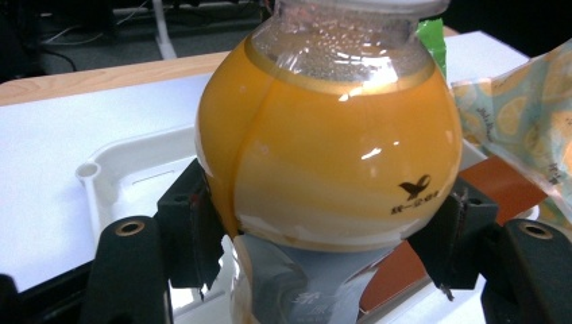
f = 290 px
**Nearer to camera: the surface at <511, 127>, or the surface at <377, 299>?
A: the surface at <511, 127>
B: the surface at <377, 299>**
B: the surface at <377, 299>

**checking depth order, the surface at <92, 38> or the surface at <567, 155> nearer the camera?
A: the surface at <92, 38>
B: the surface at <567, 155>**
B: the surface at <567, 155>

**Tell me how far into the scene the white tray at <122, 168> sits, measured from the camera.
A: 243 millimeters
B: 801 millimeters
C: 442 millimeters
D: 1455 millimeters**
A: 243 millimeters

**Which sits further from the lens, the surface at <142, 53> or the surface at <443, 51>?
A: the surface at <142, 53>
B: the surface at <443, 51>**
A: the surface at <142, 53>

